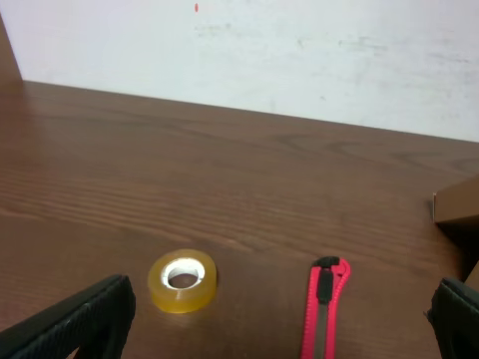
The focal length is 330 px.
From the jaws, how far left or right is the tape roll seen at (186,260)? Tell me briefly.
For the tape roll seen at (186,260): 8.4 cm left.
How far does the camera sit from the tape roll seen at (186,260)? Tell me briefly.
Close to 28.9 cm.
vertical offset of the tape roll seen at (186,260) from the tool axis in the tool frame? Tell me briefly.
You'd move 11.9 cm down.
